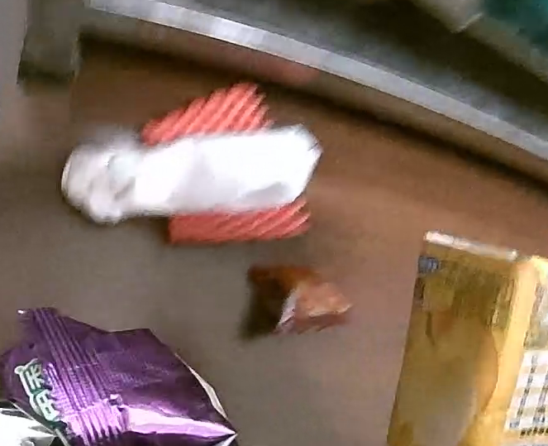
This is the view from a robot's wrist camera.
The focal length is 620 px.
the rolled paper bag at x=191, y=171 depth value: 36.3 centimetres.
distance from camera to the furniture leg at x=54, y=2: 28.2 centimetres.
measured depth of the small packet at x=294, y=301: 38.8 centimetres.
